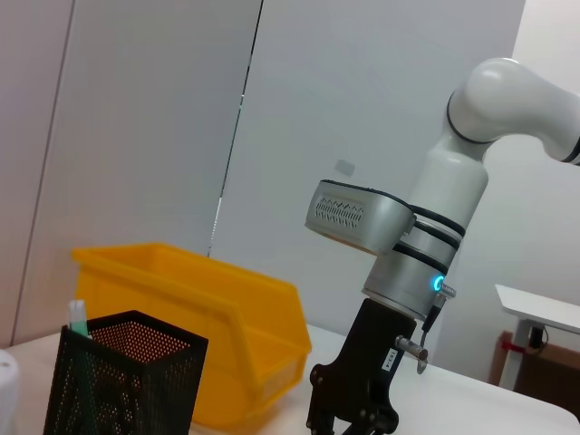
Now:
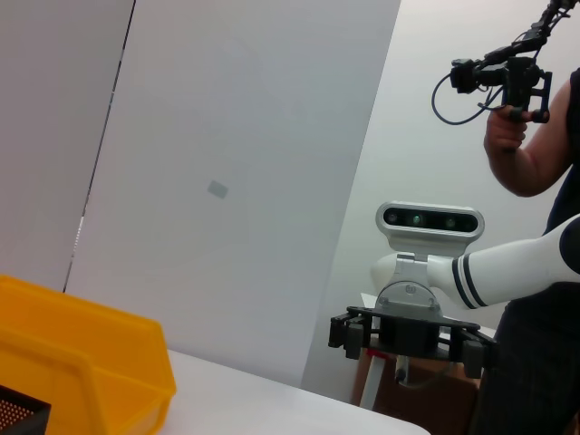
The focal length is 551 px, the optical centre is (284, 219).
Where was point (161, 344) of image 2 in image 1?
[297, 306]
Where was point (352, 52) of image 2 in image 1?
[482, 19]
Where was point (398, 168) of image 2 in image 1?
[534, 151]
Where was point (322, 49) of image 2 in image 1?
[450, 19]
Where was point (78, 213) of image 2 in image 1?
[217, 194]
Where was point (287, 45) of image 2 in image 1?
[413, 19]
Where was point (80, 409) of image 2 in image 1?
[229, 352]
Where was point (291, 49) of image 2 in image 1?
[417, 22]
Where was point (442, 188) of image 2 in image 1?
out of view
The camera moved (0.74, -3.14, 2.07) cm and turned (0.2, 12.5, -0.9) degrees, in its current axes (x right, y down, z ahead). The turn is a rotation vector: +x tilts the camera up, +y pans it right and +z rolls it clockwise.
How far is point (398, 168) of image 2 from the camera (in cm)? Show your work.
Match in image 1: (534, 151)
Lens distortion: small
Without the rotation = (534, 151) rotated by (-0.2, -12.5, 0.9) degrees = (401, 160)
Shift in y = 160 - 168 = -8 px, too small to triangulate
Estimated depth ~ 250.4 cm
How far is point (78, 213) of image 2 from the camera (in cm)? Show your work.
Match in image 1: (217, 194)
Lens distortion: small
Without the rotation = (217, 194) rotated by (-0.2, -12.5, 0.9) degrees = (90, 193)
Shift in y = 193 - 213 = -20 px
Pixels from centre = 193 - 219 = -26 px
Depth = (focal length * move down - pixels from centre * move ahead) / shift = (551 * (-3.14) - (-26) * 2.07) / (-20) = (-1730.14 - (-53.82)) / (-20) = -1676.32 / (-20) = 83.8 cm
